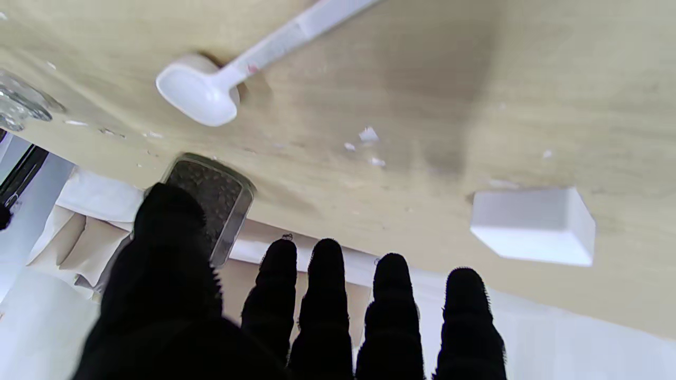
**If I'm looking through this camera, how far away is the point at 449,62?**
about 0.120 meters

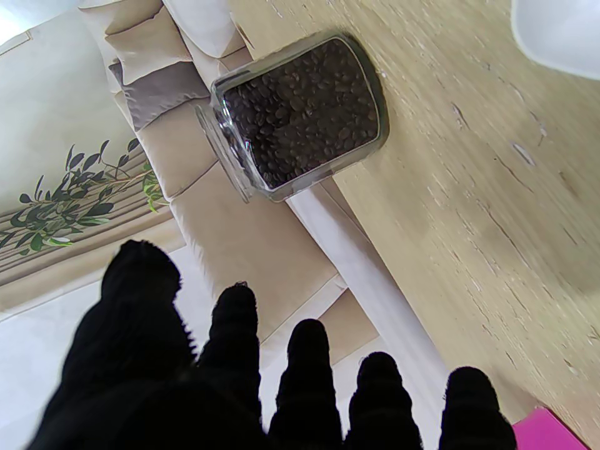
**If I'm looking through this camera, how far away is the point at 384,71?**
about 0.268 meters

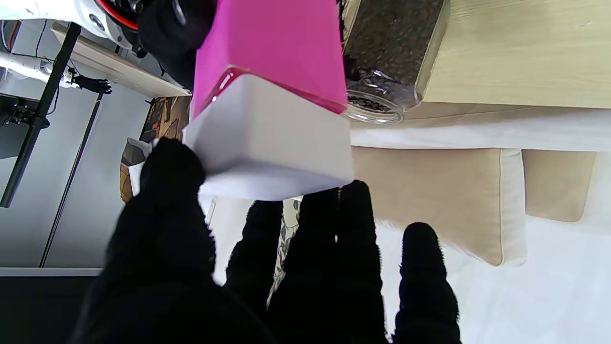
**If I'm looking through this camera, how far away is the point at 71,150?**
about 2.192 meters

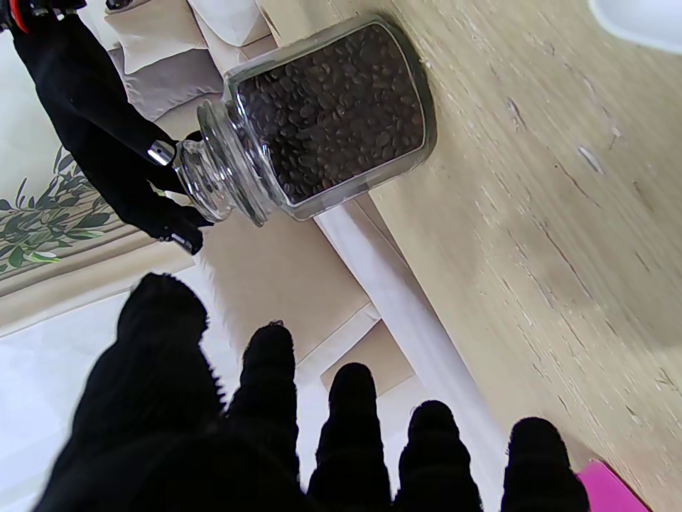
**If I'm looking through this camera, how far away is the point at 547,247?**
about 0.230 meters

